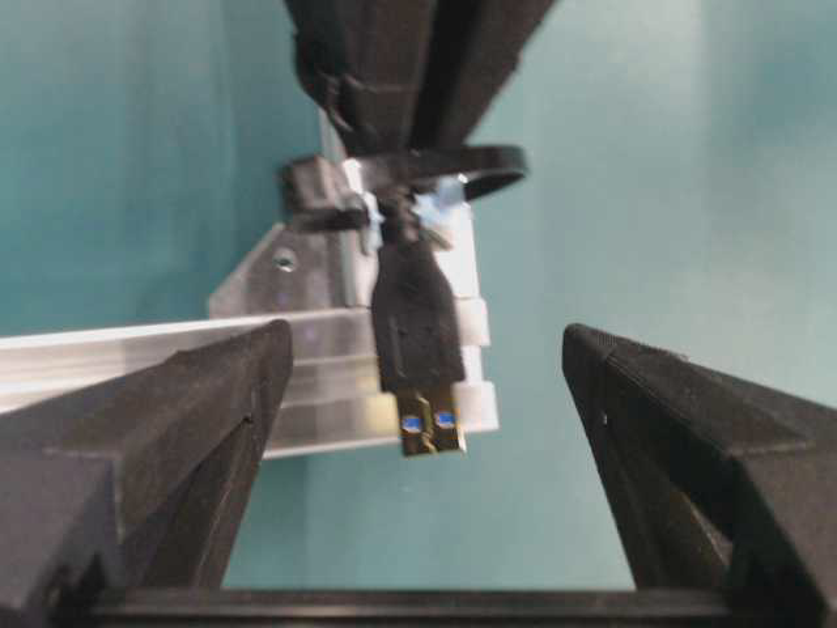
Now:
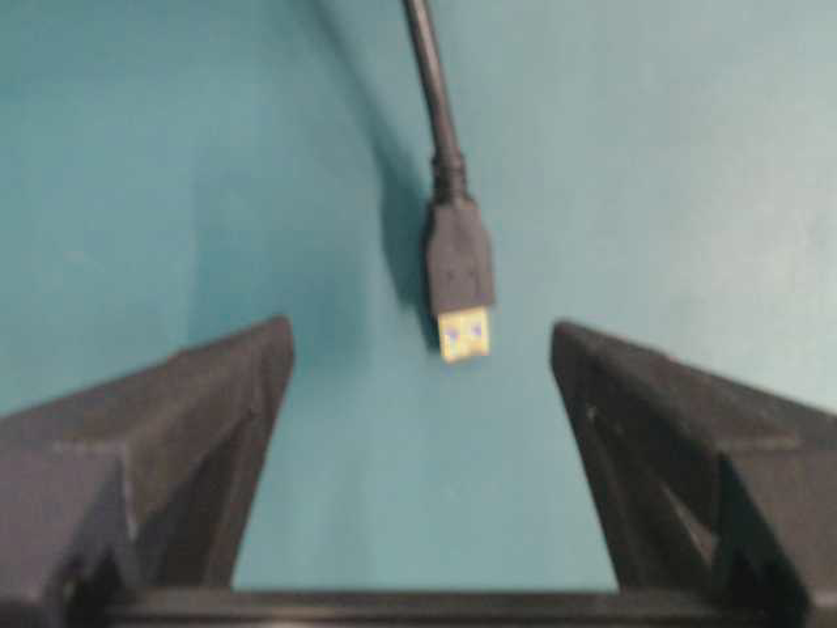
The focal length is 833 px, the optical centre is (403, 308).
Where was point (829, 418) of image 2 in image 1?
on the gripper
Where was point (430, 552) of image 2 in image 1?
out of view
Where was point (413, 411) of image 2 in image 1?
out of view
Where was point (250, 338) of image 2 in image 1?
on the gripper
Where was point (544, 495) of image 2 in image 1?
out of view
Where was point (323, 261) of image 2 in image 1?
out of view
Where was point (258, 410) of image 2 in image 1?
on the gripper
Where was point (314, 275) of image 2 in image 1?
out of view
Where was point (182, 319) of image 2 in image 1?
out of view
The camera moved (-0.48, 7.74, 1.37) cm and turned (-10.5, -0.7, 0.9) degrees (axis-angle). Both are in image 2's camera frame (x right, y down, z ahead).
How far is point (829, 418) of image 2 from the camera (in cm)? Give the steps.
Match in image 1: it moves with the camera, so can't triangulate
Depth by eye ≈ 10.2 cm
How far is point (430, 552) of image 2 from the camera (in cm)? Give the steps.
Match in image 1: out of view, so can't triangulate
Depth by eye ≈ 21.9 cm
